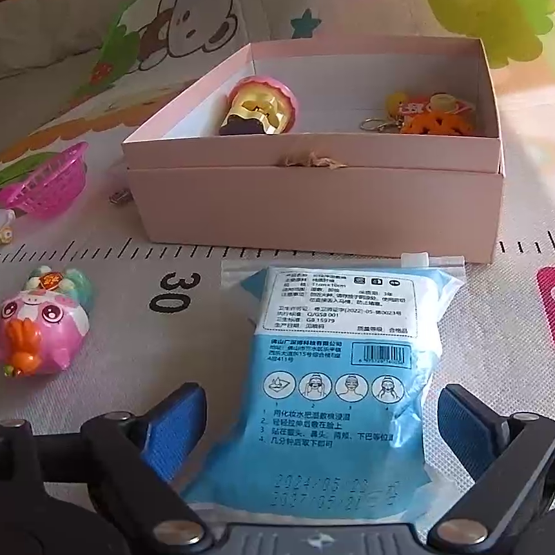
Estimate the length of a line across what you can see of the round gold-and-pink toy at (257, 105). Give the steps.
Actual span ≈ 4.9 cm
Edge pixels: (228, 106), (295, 105)
Apparent span = √((295 - 228)² + (106 - 105)²) = 67 px
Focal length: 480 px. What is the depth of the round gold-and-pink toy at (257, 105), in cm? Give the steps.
Distance = focal length × actual span / apparent span = 480 × 4.9 / 67 = 35.1 cm
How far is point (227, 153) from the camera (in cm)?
22.8
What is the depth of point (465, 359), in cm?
19.3
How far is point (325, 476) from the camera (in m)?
0.109
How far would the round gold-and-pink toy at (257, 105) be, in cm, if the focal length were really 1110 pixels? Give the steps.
Distance = focal length × actual span / apparent span = 1110 × 4.9 / 67 = 81.2 cm
